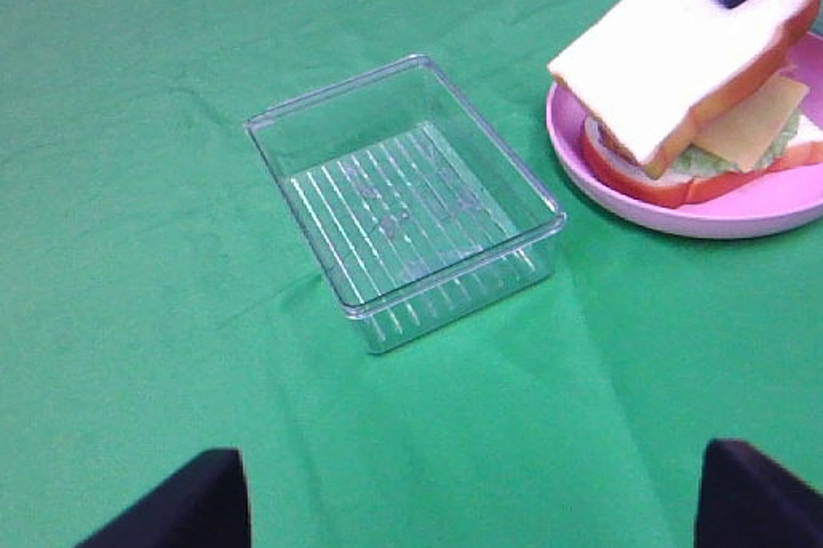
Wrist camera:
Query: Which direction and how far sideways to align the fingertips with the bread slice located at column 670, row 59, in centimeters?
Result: Close to 11.3 cm right.
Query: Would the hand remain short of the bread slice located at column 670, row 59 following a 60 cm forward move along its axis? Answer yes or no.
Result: No.
